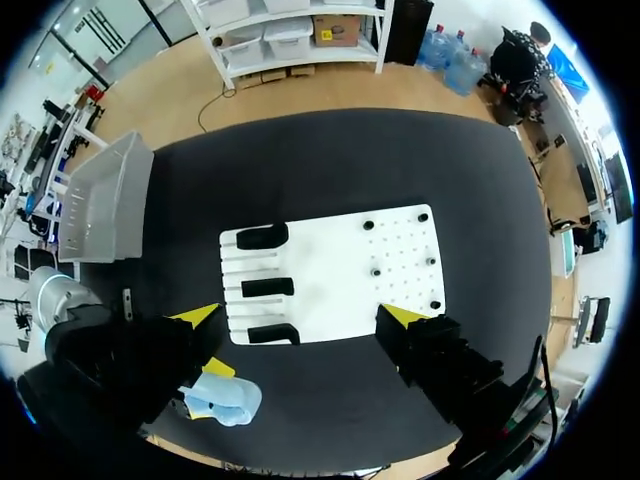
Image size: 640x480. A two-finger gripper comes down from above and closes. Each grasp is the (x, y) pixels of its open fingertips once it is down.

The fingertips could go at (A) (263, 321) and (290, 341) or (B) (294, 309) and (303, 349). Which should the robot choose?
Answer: B

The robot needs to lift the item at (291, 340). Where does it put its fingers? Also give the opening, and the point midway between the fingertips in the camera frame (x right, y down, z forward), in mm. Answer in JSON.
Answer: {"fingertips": [[273, 315], [279, 346]], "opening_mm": 42, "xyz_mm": [-38, 121, 240]}

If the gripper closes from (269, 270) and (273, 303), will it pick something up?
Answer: Yes

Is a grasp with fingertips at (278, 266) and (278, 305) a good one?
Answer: Yes

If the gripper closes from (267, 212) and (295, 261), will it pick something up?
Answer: Yes

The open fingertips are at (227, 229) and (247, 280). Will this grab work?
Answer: No

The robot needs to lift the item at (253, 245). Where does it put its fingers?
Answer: [[264, 221], [267, 258]]

